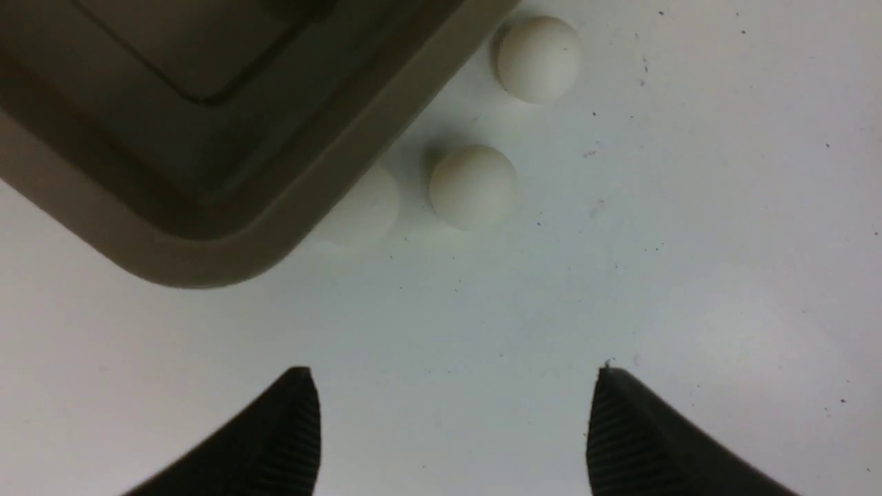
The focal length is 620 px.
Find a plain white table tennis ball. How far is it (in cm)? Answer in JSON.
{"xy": [540, 54], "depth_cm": 28.1}
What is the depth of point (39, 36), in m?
0.243
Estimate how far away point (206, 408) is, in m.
0.250
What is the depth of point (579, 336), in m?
0.311
